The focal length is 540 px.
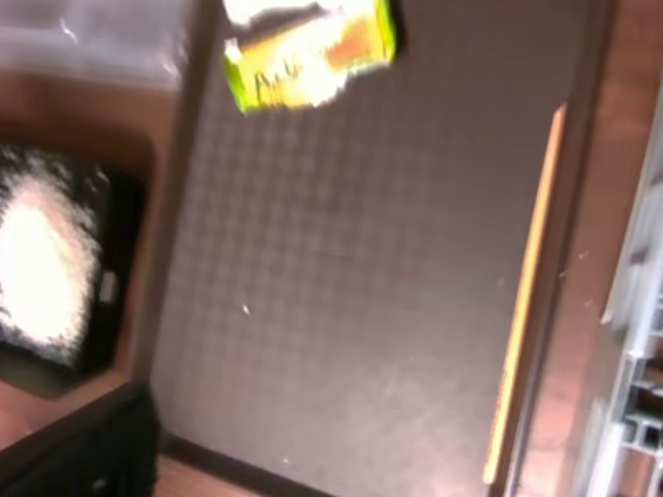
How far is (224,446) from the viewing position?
42.4 cm

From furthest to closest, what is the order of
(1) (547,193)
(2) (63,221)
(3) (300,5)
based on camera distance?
1. (2) (63,221)
2. (3) (300,5)
3. (1) (547,193)

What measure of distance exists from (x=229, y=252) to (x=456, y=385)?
19.5cm

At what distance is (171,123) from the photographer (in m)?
0.448

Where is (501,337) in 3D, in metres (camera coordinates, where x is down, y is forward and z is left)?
(0.057, 0.336, -0.110)

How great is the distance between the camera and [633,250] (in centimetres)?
25.3

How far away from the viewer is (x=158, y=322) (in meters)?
0.448

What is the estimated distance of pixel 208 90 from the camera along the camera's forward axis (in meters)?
0.431

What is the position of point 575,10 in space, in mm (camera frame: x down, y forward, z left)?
(-151, 317, -155)

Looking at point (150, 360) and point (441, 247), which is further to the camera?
point (150, 360)

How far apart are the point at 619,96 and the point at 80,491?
0.334 metres

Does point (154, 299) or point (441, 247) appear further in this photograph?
point (154, 299)

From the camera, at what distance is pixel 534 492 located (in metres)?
0.329

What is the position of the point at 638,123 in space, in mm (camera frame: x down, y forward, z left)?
(-76, 302, -187)

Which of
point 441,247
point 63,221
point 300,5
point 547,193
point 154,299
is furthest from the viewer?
point 63,221

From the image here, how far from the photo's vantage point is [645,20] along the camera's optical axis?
11.82 inches

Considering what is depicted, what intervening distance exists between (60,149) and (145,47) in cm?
12.4

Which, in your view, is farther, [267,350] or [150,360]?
[150,360]

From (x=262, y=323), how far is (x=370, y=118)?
0.169 metres

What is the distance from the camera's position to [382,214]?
1.217 ft

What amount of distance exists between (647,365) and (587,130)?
0.146 m

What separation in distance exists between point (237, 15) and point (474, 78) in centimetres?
19.3

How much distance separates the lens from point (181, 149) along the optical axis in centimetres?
44.2
